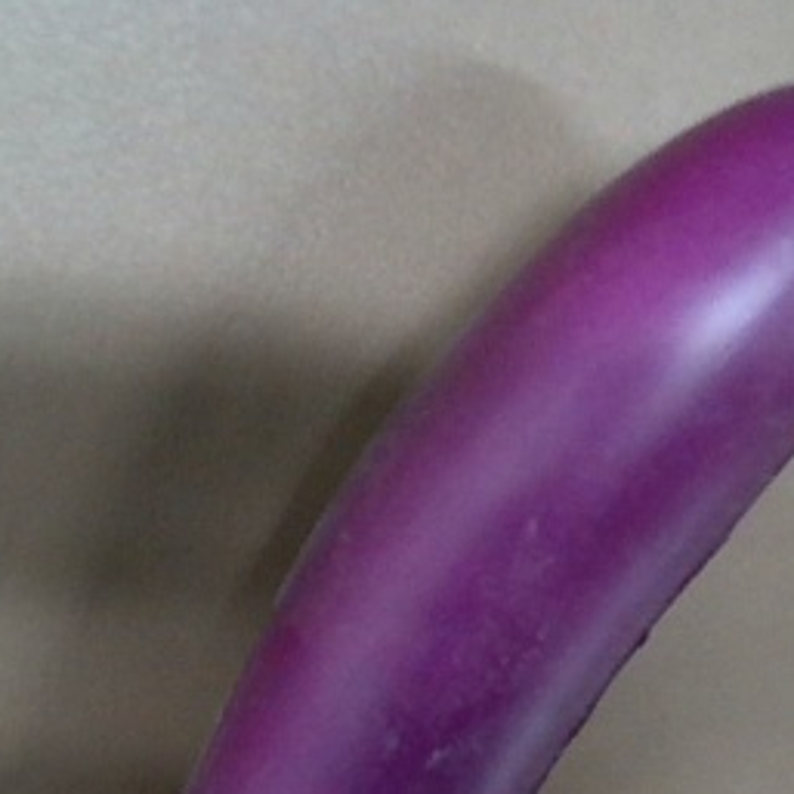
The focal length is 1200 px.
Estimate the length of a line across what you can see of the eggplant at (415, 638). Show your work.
Physical size ≈ 3.5 cm
Opposite edges: (301, 563), (567, 737)
Size in pixels = √((567 − 301)² + (737 − 563)²) = 318 px
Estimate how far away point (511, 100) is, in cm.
15.6
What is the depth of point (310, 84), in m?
0.147
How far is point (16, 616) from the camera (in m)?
0.152
